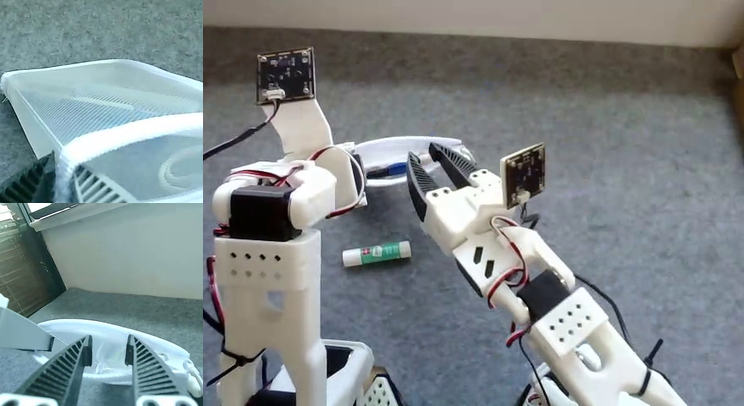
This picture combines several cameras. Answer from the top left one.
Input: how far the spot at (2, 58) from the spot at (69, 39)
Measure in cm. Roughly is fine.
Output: 7 centimeters
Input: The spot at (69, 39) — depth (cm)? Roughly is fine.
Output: 33 centimeters
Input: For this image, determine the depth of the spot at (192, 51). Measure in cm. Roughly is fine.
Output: 34 centimeters
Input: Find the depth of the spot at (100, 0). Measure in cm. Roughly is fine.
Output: 34 centimeters
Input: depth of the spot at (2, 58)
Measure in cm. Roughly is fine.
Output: 31 centimeters
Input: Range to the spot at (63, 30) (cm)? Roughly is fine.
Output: 33 centimeters
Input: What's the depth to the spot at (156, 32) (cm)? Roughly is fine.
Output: 34 centimeters
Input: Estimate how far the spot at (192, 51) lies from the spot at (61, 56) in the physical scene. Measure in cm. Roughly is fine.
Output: 13 centimeters
